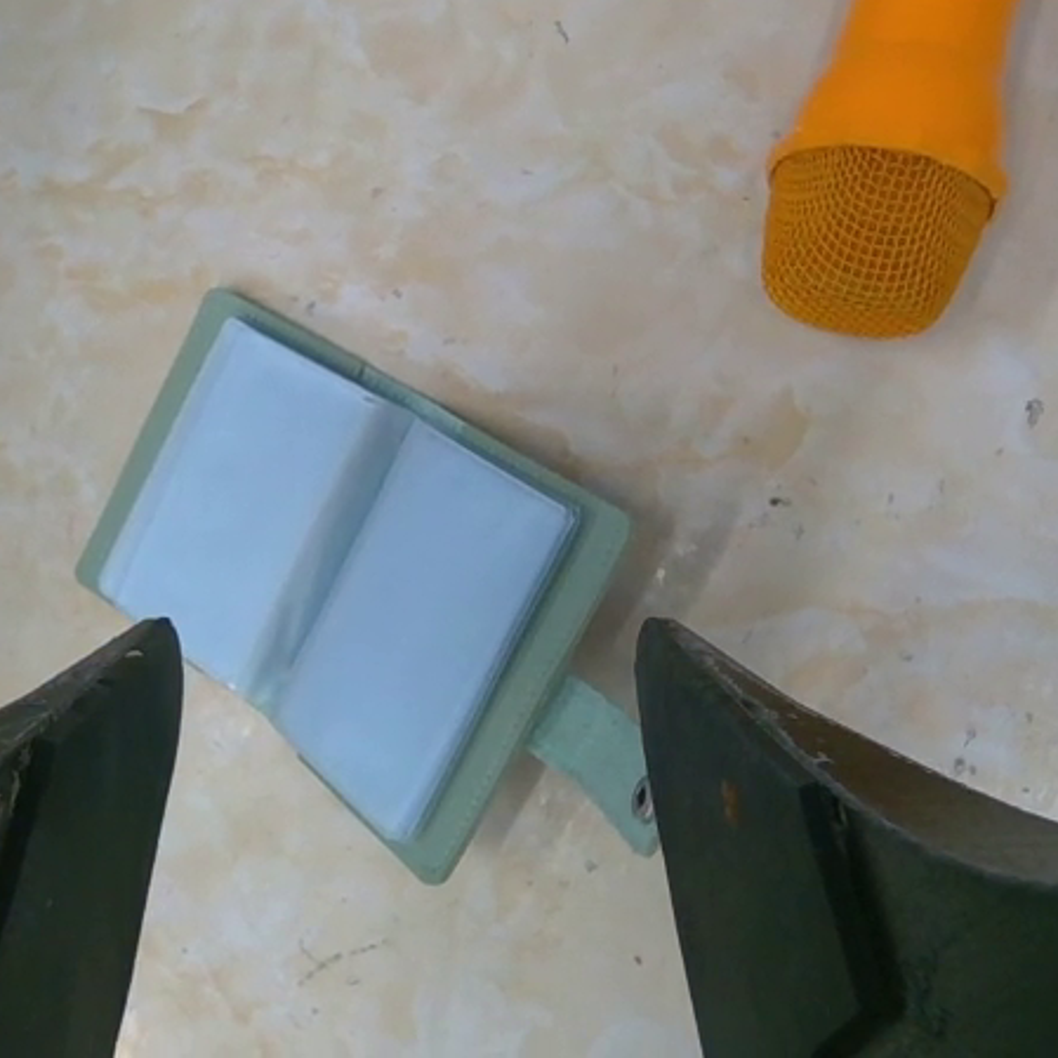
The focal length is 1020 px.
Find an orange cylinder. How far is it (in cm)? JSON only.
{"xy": [882, 163], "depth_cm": 20.6}
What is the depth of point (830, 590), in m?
0.246
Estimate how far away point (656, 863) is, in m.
0.257
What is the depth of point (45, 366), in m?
0.344
